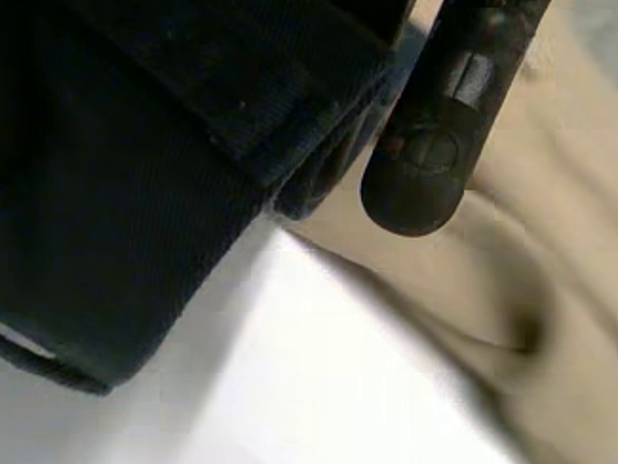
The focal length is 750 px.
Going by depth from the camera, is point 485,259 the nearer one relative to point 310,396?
no
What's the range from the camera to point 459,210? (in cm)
about 24.6 cm
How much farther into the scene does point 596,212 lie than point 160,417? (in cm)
about 9.3 cm
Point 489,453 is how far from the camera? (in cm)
about 26.0 cm
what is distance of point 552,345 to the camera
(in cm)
about 24.9 cm
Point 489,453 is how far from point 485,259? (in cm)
about 6.5 cm
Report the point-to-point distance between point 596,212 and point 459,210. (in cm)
about 5.2 cm
